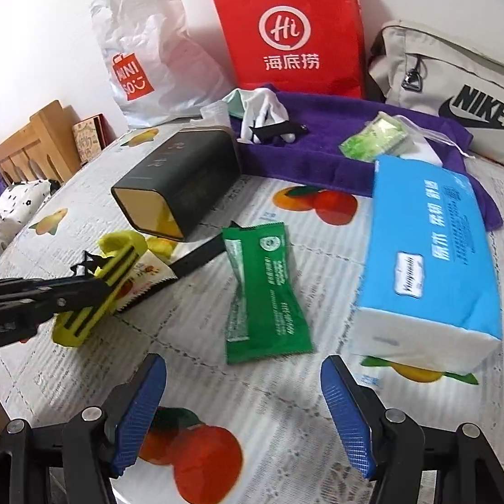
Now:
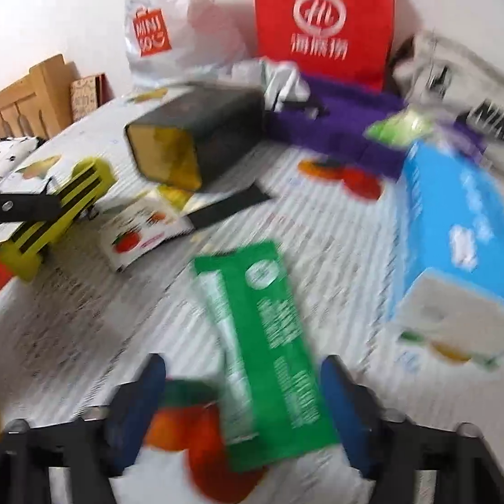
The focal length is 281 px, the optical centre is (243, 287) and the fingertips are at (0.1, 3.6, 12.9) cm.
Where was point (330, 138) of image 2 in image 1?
[300, 165]
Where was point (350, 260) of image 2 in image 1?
[316, 291]
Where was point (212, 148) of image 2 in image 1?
[186, 200]
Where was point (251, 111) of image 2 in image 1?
[221, 154]
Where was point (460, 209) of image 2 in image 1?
[416, 228]
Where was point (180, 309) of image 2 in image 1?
[168, 349]
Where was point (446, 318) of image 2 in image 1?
[400, 344]
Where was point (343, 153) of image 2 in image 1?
[315, 177]
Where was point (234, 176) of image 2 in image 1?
[212, 221]
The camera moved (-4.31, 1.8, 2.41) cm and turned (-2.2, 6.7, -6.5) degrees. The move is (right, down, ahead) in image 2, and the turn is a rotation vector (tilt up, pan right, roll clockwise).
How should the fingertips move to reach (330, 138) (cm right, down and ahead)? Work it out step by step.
In image 1: (300, 165)
Lens distortion: too large to triangulate
Estimated depth ≈ 23.9 cm
Right of the camera ≈ 8.5 cm
Down from the camera ≈ -14.6 cm
Offset = (right, down, depth) − fingertips = (8.5, -14.6, 23.9) − (0.1, 3.6, 12.9) = (8.4, -18.2, 11.0) cm
If I closed now, would that point be between the fingertips? no
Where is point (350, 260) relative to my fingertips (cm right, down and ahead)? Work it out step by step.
In image 1: (316, 291)
Lens distortion: small
With the camera's turn undone = (316, 291) rotated by (2.2, -6.7, 6.5) degrees = (282, 286)
Parallax in x = 282 − 350 = -68 px
Pixels from centre = 282 − 243 = 39 px
Depth = (focal length × move right − pixels from centre × move ahead) ÷ parallax = (281 × (-4.31) − 39 × 2.41) ÷ (-68) = (-1211.11 − 93.99) ÷ (-68) = -1305.1 ÷ (-68) = 19.2 cm
Right of the camera ≈ 7.6 cm
Down from the camera ≈ -1.9 cm
Offset = (right, down, depth) − fingertips = (7.6, -1.9, 19.2) − (0.1, 3.6, 12.9) = (7.5, -5.5, 6.3) cm
If I closed now, would that point be between the fingertips? no
